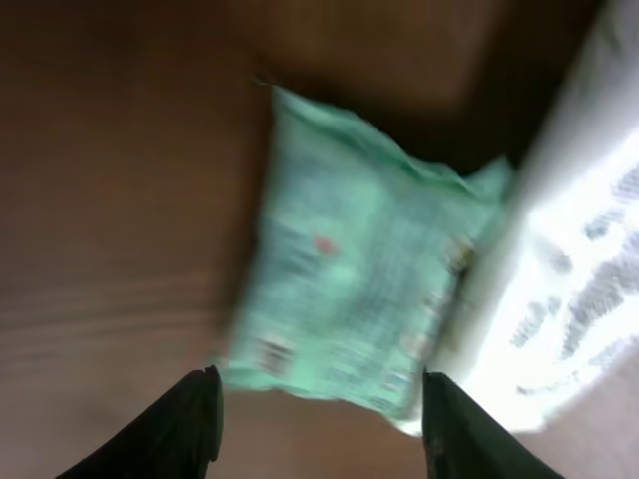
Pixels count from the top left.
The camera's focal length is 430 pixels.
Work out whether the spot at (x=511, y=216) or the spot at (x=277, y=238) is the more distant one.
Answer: spot at (x=277, y=238)
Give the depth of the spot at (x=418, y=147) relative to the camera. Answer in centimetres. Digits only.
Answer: 16.2
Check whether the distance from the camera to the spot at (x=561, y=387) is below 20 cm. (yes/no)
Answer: Yes.
